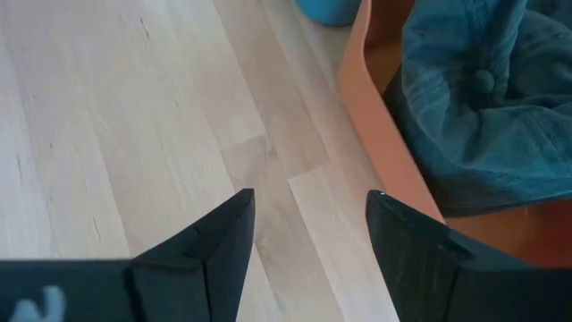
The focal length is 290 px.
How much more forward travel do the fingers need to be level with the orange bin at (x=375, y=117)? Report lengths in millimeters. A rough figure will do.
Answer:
134mm
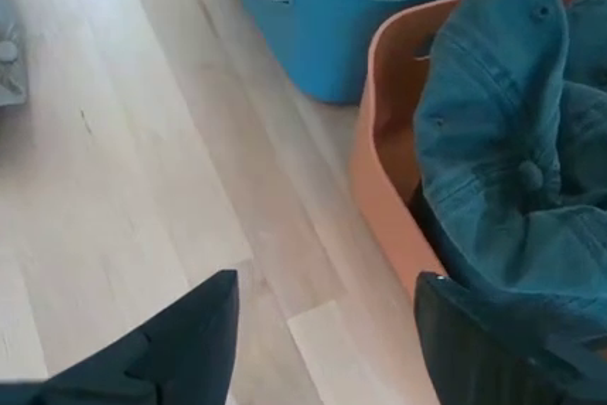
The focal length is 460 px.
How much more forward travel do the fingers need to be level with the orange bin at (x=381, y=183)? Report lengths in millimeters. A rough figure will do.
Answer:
169mm
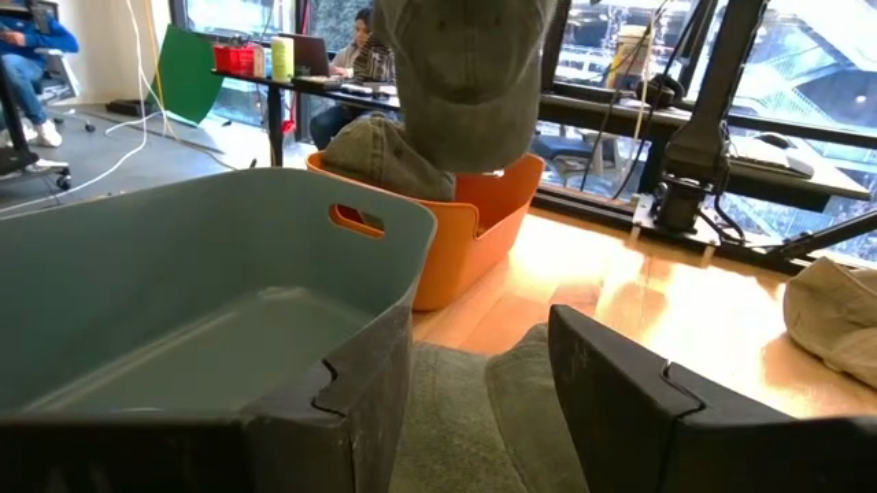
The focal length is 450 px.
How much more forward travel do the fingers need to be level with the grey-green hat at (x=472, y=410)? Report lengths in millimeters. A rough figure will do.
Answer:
100mm
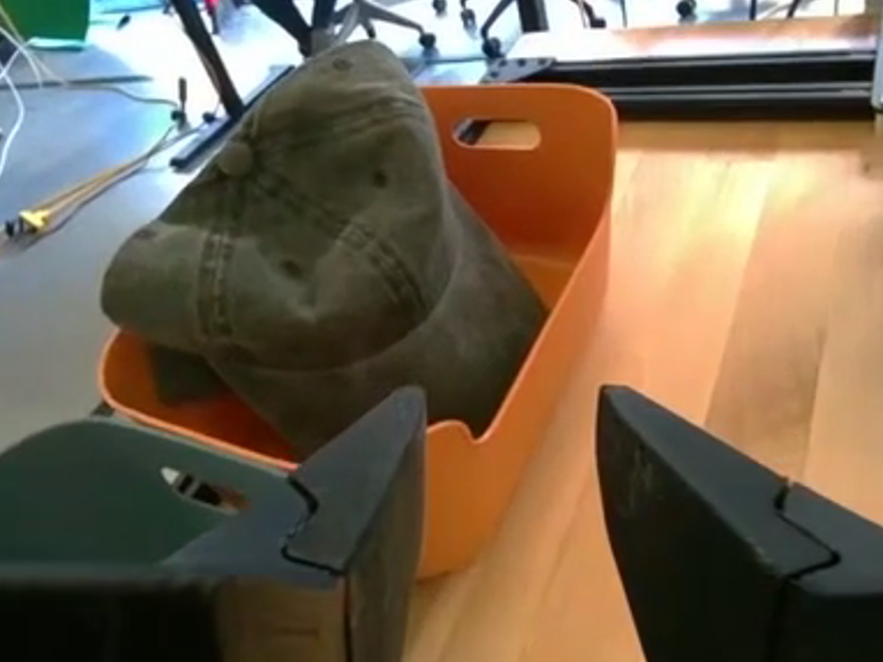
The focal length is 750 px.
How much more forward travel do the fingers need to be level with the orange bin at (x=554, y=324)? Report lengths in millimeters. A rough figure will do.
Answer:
241mm
